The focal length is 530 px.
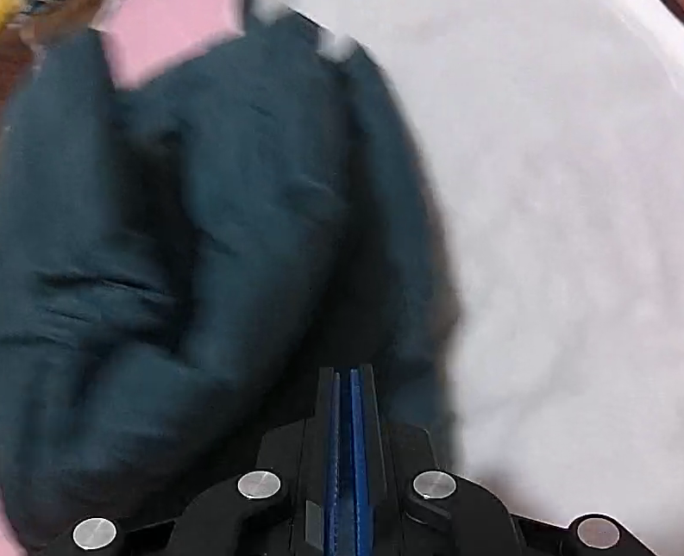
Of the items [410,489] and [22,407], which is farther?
[22,407]

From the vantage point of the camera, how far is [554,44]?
1.001ft

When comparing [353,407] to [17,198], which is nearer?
[353,407]

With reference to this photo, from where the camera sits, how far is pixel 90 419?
0.163 meters

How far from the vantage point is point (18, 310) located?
0.600 feet

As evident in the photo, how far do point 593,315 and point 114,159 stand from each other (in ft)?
0.729

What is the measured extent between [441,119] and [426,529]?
0.965 ft

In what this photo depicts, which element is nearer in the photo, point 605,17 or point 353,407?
point 353,407

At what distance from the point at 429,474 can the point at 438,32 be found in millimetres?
368

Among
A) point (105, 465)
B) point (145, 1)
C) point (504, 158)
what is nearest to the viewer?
point (105, 465)

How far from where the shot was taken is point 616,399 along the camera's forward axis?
20.0cm

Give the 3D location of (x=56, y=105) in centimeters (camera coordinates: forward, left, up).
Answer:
(21.1, 13.4, 7.9)

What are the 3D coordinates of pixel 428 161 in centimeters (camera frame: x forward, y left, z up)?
(31.8, -5.3, 7.2)

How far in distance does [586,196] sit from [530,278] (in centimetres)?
5.3

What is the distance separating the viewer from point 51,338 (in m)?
0.176

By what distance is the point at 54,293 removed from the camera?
182 millimetres

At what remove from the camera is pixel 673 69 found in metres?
0.249

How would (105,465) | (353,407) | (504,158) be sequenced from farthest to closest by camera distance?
(504,158) > (105,465) > (353,407)

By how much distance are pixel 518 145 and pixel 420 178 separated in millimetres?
64

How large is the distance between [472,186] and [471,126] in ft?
0.153

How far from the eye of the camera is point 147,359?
6.77 inches

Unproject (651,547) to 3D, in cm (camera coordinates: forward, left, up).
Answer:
(16.0, -12.0, -10.7)

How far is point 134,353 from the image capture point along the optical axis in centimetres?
17.4
